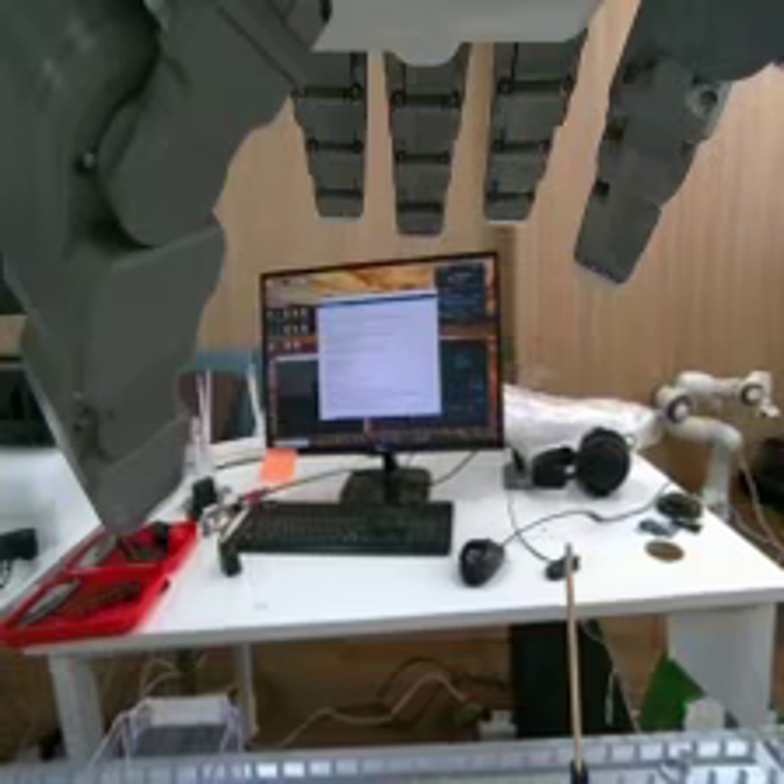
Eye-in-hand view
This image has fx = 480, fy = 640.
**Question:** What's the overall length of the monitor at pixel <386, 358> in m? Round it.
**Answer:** 0.52

